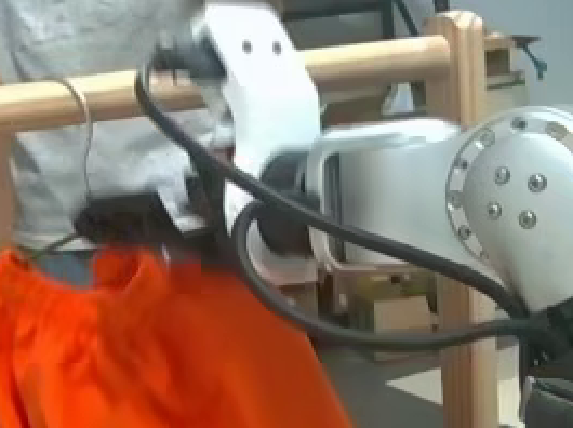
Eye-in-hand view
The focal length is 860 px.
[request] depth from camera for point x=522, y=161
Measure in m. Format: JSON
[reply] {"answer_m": 0.297}
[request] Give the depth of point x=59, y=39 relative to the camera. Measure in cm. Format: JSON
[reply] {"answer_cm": 102.2}
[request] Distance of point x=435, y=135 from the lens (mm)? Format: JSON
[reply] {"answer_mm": 344}
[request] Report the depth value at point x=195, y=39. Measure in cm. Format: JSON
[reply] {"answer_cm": 42.4}
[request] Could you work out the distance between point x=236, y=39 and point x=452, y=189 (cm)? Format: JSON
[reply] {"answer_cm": 14.5}
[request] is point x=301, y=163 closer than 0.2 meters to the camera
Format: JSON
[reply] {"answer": false}
